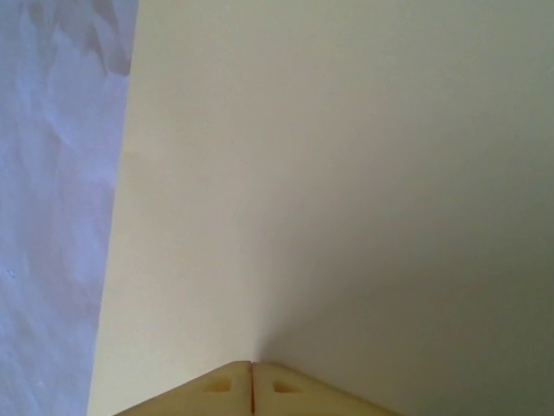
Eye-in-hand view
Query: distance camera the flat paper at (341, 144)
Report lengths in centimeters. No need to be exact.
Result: roughly 7 cm
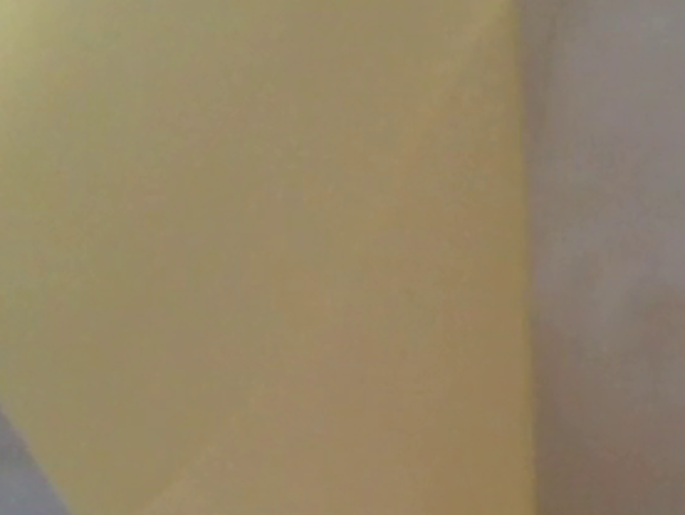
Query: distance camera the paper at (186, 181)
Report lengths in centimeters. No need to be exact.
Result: roughly 13 cm
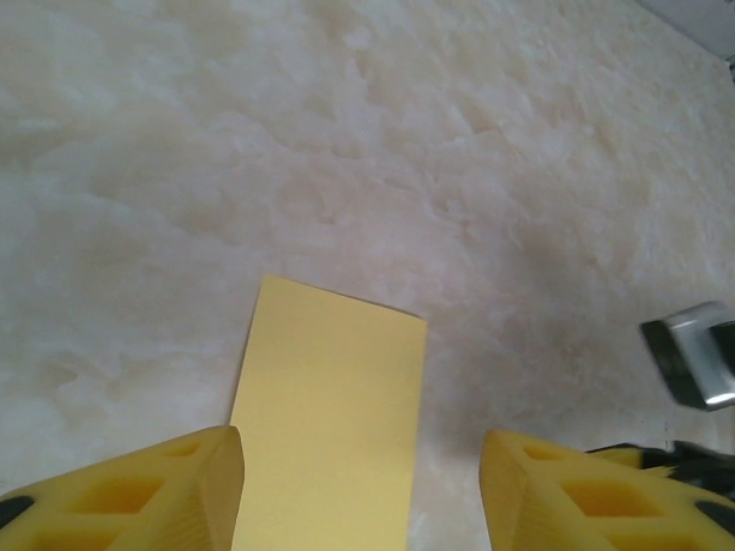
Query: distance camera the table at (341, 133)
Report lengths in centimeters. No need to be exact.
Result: roughly 28 cm
